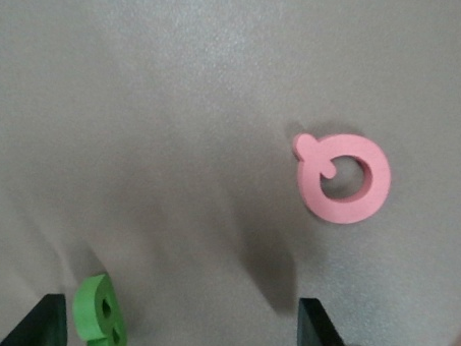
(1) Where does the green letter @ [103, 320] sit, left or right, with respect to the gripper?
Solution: left
